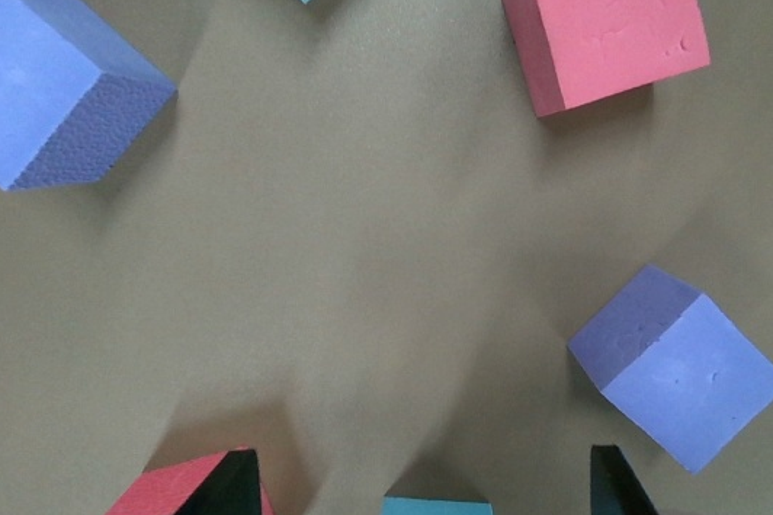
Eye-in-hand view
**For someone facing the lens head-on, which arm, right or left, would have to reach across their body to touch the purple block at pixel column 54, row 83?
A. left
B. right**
A

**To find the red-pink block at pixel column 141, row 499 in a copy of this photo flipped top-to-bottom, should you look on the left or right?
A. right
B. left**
B

